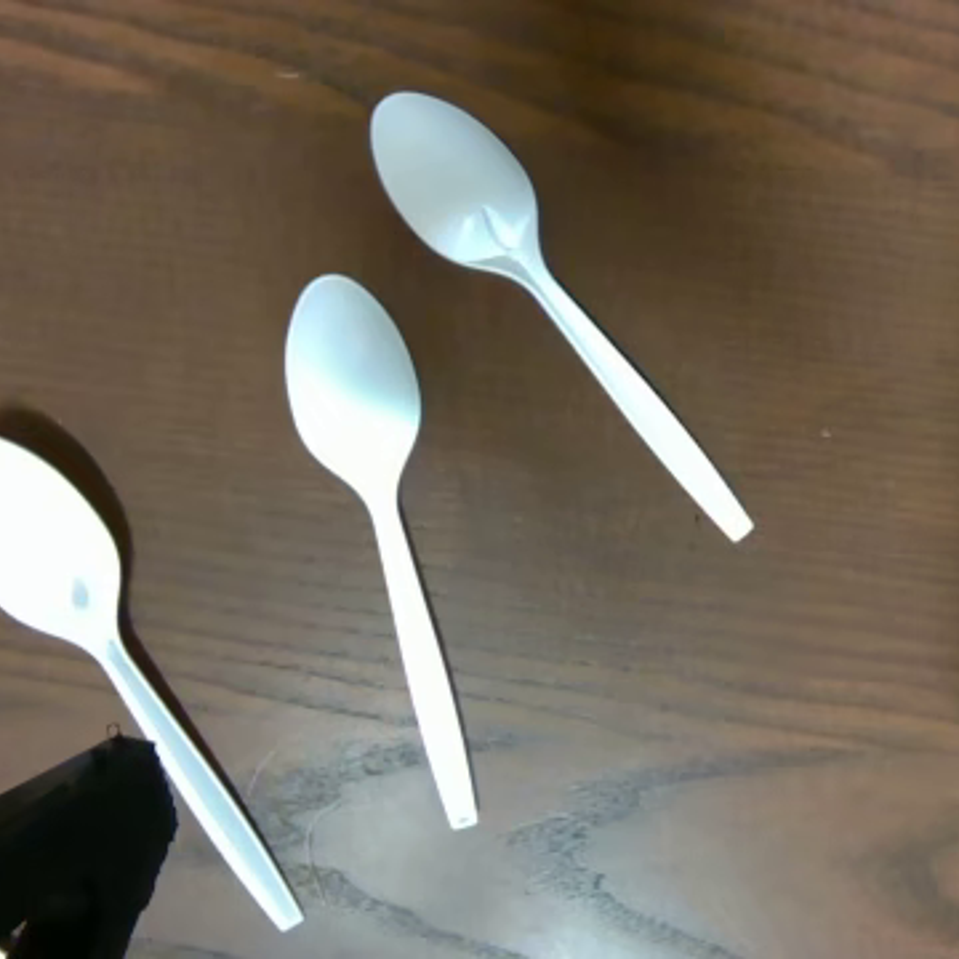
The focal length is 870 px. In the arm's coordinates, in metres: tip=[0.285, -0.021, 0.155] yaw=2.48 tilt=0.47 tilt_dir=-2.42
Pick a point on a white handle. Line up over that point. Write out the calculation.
White handle: at (422, 651)
Going straight down, the gripper lands at: (501, 596)
Offset right in the picture: about -0.023 m
Offset up in the picture: about -0.017 m
Picture right, in the arm's axes = (cos(yaw), sin(yaw)) = (cos(2.48), sin(2.48)) = (-0.789, 0.614)
Picture up, in the arm's axes = (-sin(yaw), cos(yaw)) = (-0.614, -0.789)
Move = offset right * picture right + offset up * picture up = -0.023 * (-0.789, 0.614) + (-0.017) * (-0.614, -0.789) = (0.029, -0.001) m
Goal = tip + move = (0.285, -0.021) + (0.029, -0.001) = (0.314, -0.022) m
Length of the move = sqrt(0.029^2 + (-0.001)^2) = 0.029 m
Already lined up (within 0.02 m)? 0.029 >= 0.02, so no
